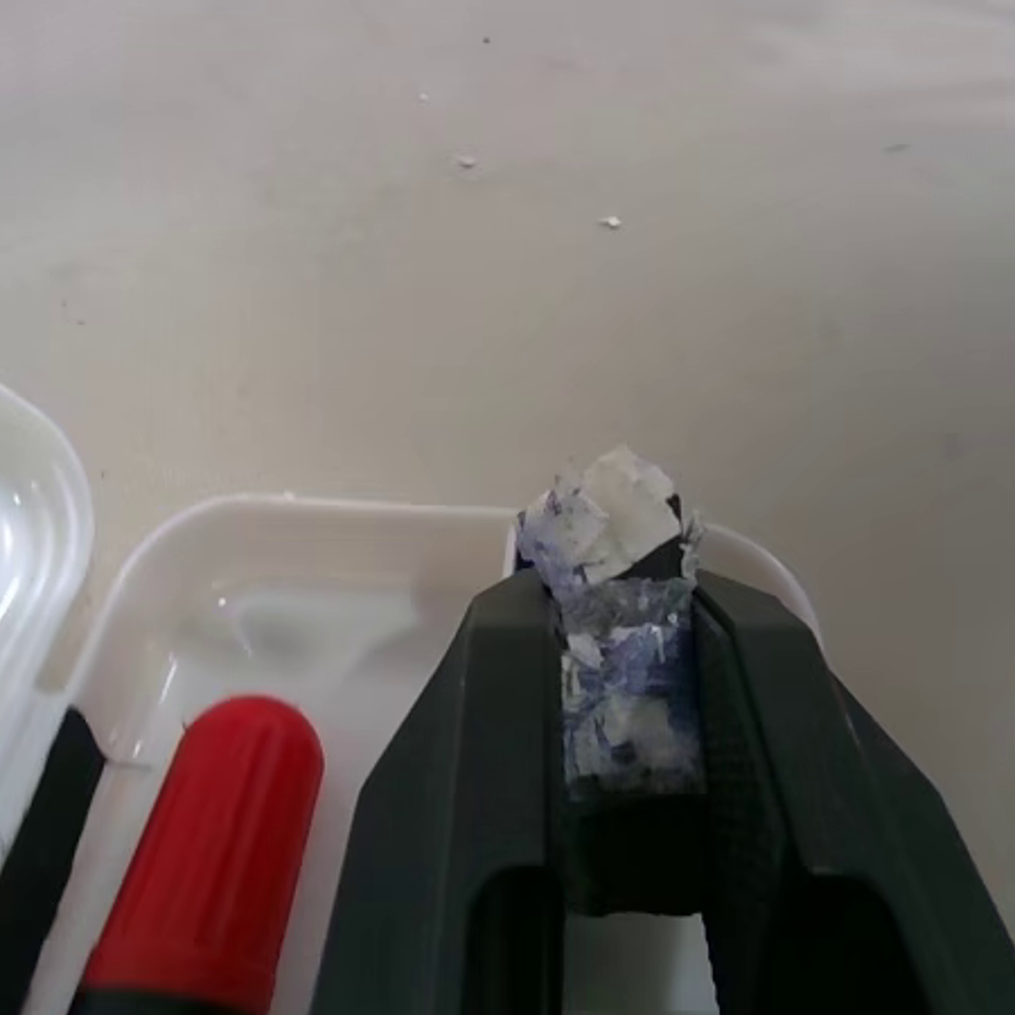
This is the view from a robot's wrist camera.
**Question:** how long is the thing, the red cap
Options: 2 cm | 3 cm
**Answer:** 3 cm

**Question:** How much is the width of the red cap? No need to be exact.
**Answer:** 2 cm

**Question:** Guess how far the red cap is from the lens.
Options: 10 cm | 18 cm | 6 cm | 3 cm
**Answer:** 10 cm

